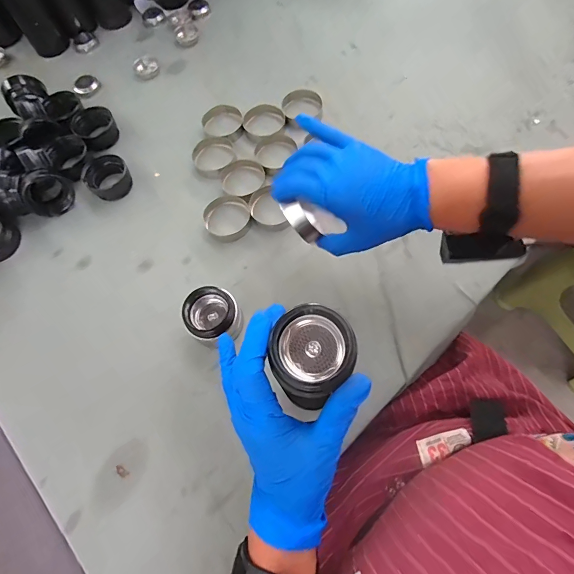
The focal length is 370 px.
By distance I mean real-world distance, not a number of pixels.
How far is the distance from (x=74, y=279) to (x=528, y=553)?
1.716ft

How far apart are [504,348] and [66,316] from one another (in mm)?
1178

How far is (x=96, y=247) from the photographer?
0.507 metres

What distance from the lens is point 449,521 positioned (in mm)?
231

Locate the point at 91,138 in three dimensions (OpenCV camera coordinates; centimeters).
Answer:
(-29.9, -22.8, 56.8)

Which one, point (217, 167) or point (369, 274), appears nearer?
point (369, 274)

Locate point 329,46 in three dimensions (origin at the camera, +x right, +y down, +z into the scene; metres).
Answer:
(0.076, -0.427, 0.659)

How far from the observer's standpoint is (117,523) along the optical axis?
1.233 ft

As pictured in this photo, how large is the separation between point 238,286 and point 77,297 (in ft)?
0.681

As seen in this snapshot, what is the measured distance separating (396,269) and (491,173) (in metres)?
0.192

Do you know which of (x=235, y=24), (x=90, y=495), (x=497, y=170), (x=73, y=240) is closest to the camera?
(x=497, y=170)

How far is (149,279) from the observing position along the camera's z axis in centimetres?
49.2

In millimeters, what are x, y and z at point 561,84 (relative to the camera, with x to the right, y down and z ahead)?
(436, -322, 590)

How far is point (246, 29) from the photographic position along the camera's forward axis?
2.306 feet

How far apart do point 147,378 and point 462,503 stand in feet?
1.147

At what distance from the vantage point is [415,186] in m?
0.322

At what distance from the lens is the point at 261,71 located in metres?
0.664

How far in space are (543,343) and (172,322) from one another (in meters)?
1.098

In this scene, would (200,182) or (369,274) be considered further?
(200,182)

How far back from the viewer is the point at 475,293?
463 mm

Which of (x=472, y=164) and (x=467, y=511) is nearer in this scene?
(x=467, y=511)

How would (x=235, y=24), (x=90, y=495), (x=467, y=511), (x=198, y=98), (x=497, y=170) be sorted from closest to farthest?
(x=467, y=511)
(x=497, y=170)
(x=90, y=495)
(x=198, y=98)
(x=235, y=24)

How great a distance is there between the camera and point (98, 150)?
594 millimetres
